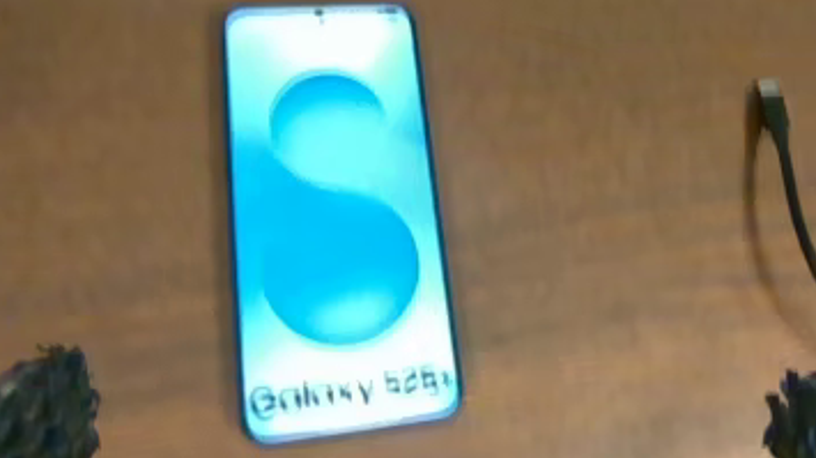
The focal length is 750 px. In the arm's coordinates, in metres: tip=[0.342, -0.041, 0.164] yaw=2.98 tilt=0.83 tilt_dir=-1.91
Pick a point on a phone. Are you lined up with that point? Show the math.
Phone: at (343, 304)
Going straight down, the gripper lands at: (346, 415)
Offset right in the image ~ -0.003 m
Offset up in the image ~ 0.037 m
Image right, in the arm's axes = (cos(yaw), sin(yaw)) = (cos(2.98), sin(2.98)) = (-0.987, 0.161)
Image up, in the arm's axes = (-sin(yaw), cos(yaw)) = (-0.161, -0.987)
Move = offset right * image right + offset up * image up = -0.003 * (-0.987, 0.161) + 0.037 * (-0.161, -0.987) = (-0.003, -0.037) m
New position = tip + move = (0.342, -0.041) + (-0.003, -0.037) = (0.339, -0.078) m
Length of the move = sqrt((-0.003)**2 + (-0.037)**2) = 0.037 m
Lined up (within 0.02 m)? 0.037 >= 0.02, so no
